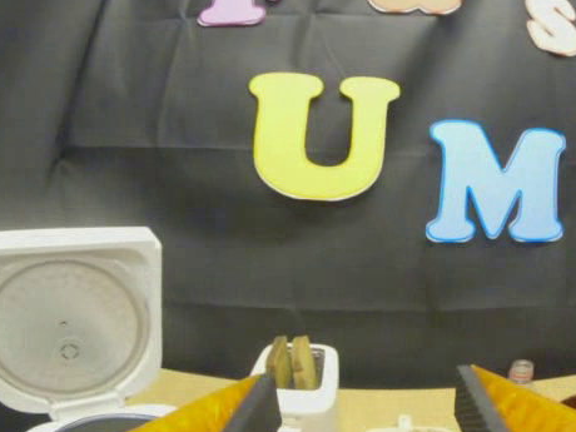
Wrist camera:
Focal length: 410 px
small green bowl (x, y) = Not in this picture
